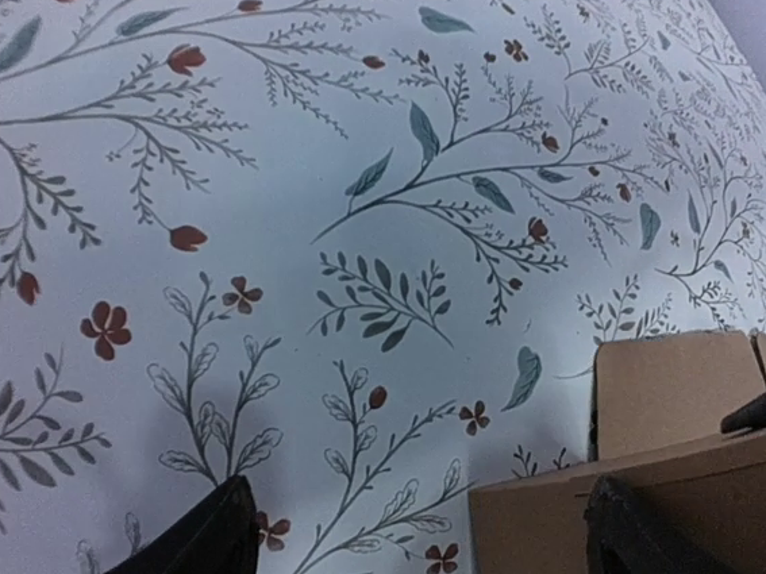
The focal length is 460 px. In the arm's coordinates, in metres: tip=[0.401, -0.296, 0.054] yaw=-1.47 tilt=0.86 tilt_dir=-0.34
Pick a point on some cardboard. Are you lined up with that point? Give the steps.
Cardboard: pixel (696, 486)
Going straight down, the gripper lands at: (349, 477)
Offset right in the picture ≈ 0.039 m
Offset up in the picture ≈ 0.003 m
Picture right, in the arm's axes = (cos(yaw), sin(yaw)) = (cos(-1.47), sin(-1.47)) = (0.101, -0.995)
Picture up, in the arm's axes = (-sin(yaw), cos(yaw)) = (0.995, 0.101)
Move = offset right × picture right + offset up × picture up = 0.039 × (0.101, -0.995) + 0.003 × (0.995, 0.101) = (0.007, -0.039) m
New position = tip + move = (0.401, -0.296) + (0.007, -0.039) = (0.408, -0.335) m
Length of the move = √(0.007² + (-0.039)²) = 0.040 m
Lined up (within 0.02 m)? 0.040 ≥ 0.02, so no
